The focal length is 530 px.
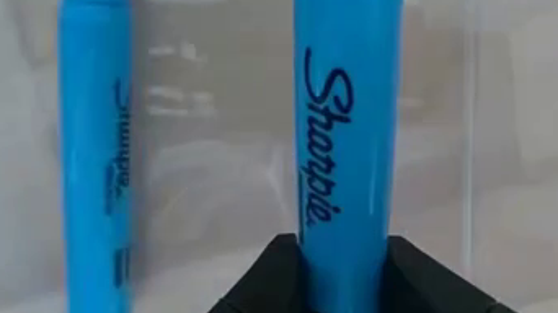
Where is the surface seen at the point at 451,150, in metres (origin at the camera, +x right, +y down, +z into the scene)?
(0.049, -0.002, 0.150)

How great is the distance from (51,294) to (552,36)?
16.5cm

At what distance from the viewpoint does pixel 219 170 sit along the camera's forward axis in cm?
15.1

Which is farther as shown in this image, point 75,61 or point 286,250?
point 75,61

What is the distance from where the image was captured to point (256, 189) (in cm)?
15.4

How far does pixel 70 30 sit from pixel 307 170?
68 mm

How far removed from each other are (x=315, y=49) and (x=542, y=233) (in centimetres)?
11.7

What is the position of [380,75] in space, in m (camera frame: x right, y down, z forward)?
(0.016, -0.012, 0.082)

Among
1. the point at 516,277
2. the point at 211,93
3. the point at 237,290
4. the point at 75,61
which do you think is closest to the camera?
the point at 237,290

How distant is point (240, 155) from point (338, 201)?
2.59 inches

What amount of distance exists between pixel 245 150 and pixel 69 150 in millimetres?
46

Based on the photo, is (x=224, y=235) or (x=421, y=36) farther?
(x=224, y=235)

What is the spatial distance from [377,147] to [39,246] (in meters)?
0.119

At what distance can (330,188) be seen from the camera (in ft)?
0.286

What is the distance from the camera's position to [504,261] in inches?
6.44

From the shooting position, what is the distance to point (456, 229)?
6.26 inches

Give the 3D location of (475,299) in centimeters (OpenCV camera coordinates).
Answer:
(2.8, 2.1, 7.5)

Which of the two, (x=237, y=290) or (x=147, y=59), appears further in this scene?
(x=147, y=59)

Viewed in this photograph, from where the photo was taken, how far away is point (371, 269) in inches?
3.67

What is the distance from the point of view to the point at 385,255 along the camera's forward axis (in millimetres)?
94

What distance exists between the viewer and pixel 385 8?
0.079m

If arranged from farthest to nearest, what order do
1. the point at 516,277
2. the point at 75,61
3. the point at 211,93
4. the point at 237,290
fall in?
the point at 516,277 → the point at 211,93 → the point at 75,61 → the point at 237,290

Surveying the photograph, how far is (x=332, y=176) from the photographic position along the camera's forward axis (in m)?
0.087
